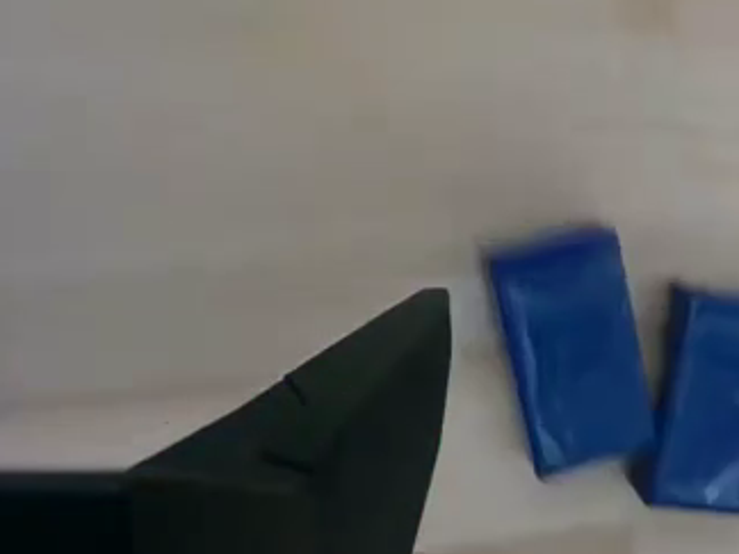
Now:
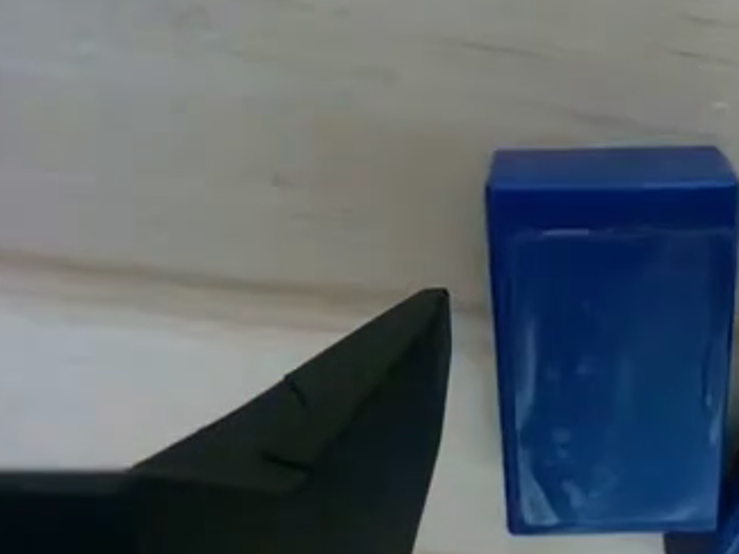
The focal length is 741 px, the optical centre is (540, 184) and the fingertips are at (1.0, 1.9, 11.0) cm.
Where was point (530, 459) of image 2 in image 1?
[542, 421]
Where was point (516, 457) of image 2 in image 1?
[534, 422]
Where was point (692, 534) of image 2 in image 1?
[641, 456]
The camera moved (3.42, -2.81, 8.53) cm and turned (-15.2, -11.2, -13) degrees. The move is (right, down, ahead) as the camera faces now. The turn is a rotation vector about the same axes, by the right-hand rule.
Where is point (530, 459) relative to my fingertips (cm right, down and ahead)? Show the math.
Match in image 1: (542, 421)
Lens distortion: small
Without the rotation = (542, 421) rotated by (15.2, 11.2, 13) degrees = (655, 230)
Disparity in y = 230 - 459 = -229 px
Pixels from centre = 230 - 184 = 46 px
Depth = (focal length × move down - pixels from centre × move ahead) / disparity = (741 × (-2.81) - 46 × 8.53) / (-229) = (-2082.21 - 392.38) / (-229) = -2474.59 / (-229) = 10.8 cm
Right of the camera = (x - centre x) × depth / focal length = (530 - 540) × 10.8 / 741 = -0.1 cm
Down from the camera = (y - centre y) × depth / focal length = (459 - 184) × 10.8 / 741 = 4.0 cm
Offset = (right, down, depth) - fingertips = (-0.1, 4.0, 10.8) - (1.0, 1.9, 11.0) = (-1.1, 2.1, -0.2) cm
Would the fingertips close on that exact spot? no
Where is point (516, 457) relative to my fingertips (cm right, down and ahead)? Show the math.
Match in image 1: (534, 422)
Lens distortion: small
Without the rotation = (534, 422) rotated by (15.2, 11.2, 13) degrees = (647, 229)
Disparity in y = 229 - 457 = -228 px
Pixels from centre = 229 - 184 = 45 px
Depth = (focal length × move down - pixels from centre × move ahead) / disparity = (741 × (-2.81) - 45 × 8.53) / (-228) = (-2082.21 - 383.85) / (-228) = -2466.06 / (-228) = 10.8 cm
Right of the camera = (x - centre x) × depth / focal length = (516 - 540) × 10.8 / 741 = -0.3 cm
Down from the camera = (y - centre y) × depth / focal length = (457 - 184) × 10.8 / 741 = 4.0 cm
Offset = (right, down, depth) - fingertips = (-0.3, 4.0, 10.8) - (1.0, 1.9, 11.0) = (-1.3, 2.1, -0.2) cm
Would the fingertips close on that exact spot? no
